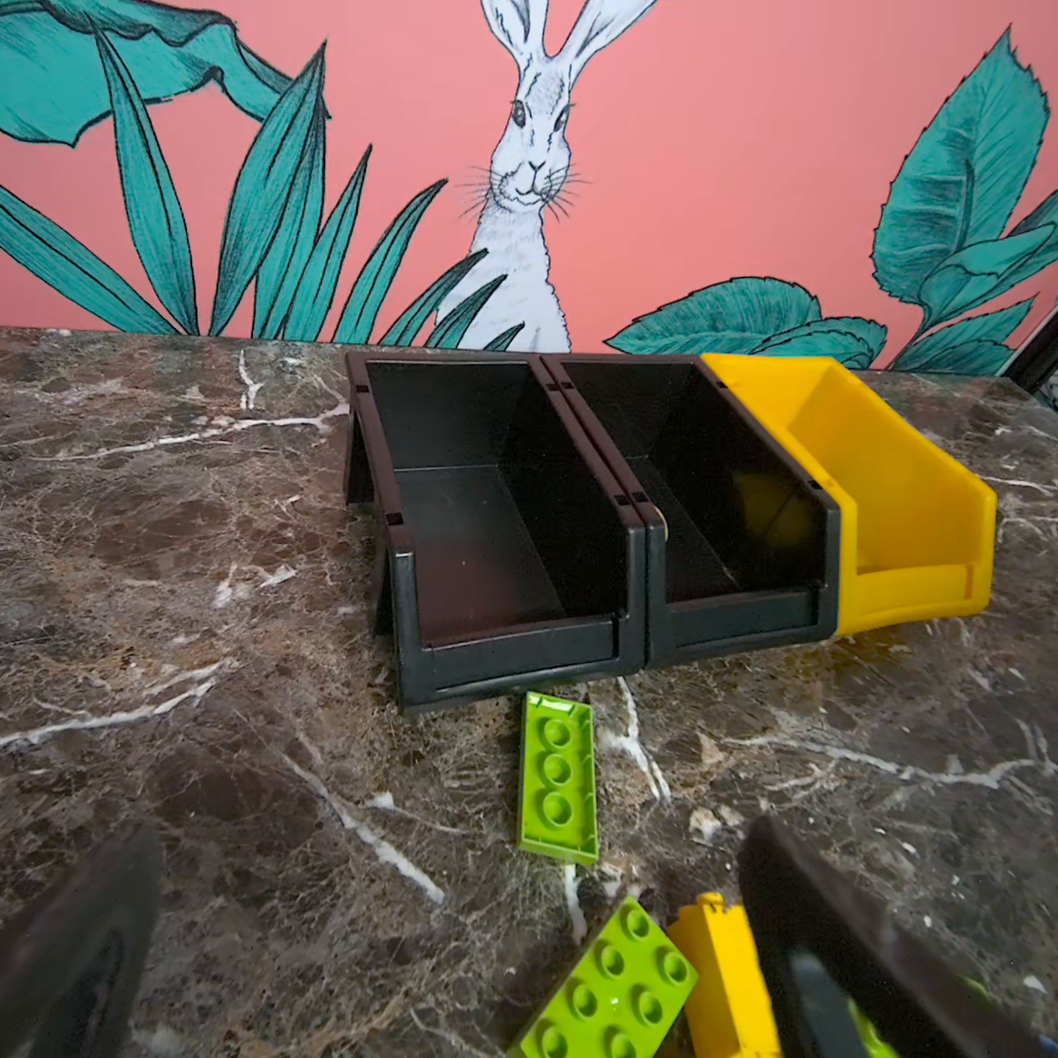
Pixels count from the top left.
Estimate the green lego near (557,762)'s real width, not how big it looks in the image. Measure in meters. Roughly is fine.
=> Something like 0.03 m.
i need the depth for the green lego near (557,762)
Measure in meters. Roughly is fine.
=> About 0.27 m from the camera.
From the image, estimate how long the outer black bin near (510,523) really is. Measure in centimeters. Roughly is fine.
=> I'd put the outer black bin near (510,523) at 18 cm.
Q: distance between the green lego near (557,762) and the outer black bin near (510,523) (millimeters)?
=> I'd say 148 mm.
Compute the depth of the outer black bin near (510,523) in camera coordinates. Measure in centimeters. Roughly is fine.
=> It's about 38 cm away.
